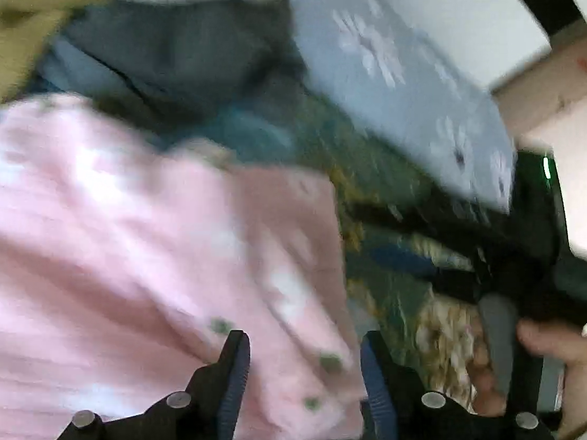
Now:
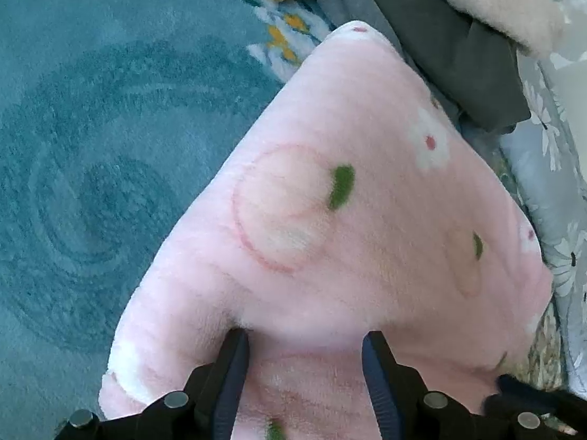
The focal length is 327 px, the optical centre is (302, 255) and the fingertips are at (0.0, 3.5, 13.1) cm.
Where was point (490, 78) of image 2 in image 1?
[200, 51]
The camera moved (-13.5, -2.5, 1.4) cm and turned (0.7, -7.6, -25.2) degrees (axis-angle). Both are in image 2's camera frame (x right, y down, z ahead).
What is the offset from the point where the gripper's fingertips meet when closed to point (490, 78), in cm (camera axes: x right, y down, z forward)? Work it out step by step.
Same point in image 1: (200, 51)
Lens distortion: too large to triangulate
Depth ≈ 22.2 cm
Right of the camera ≈ 16.6 cm
Down from the camera ≈ -15.7 cm
Offset = (right, down, depth) − fingertips = (16.6, -15.7, 22.2) − (0.0, 3.5, 13.1) = (16.6, -19.2, 9.1) cm
Is that point where the fingertips would close? no
